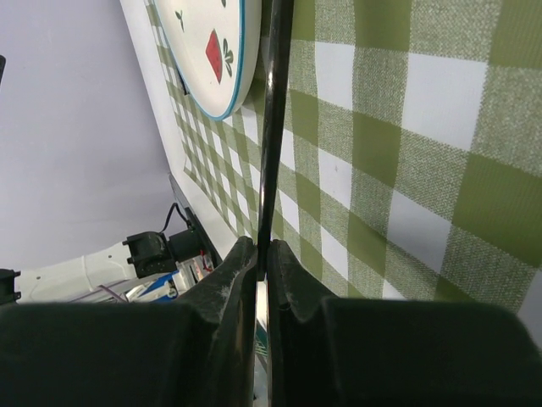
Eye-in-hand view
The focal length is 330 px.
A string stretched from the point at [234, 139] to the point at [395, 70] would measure 0.19 metres.
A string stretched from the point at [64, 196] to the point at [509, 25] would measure 0.95 metres.
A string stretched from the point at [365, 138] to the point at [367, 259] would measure 0.06 metres.
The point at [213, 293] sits 0.08 metres from the camera.
